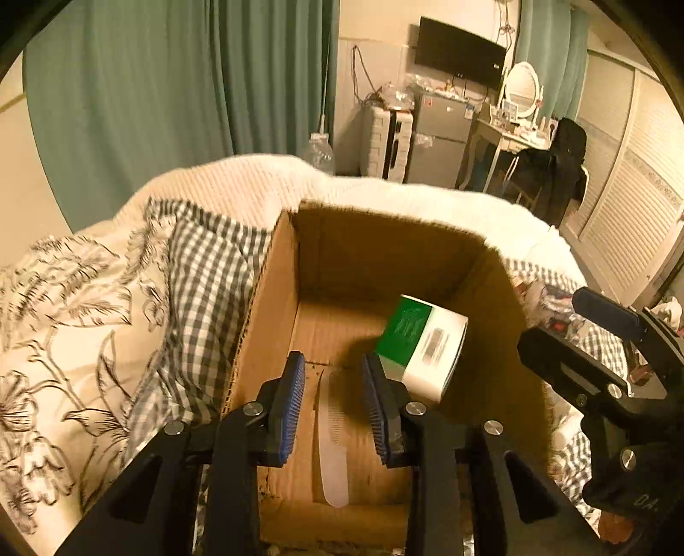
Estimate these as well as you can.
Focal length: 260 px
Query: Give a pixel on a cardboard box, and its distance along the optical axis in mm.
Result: <265, 308>, 199 millimetres
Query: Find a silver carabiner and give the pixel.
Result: No silver carabiner in view, so I can't say.
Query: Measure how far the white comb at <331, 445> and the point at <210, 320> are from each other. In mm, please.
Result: 189 millimetres.
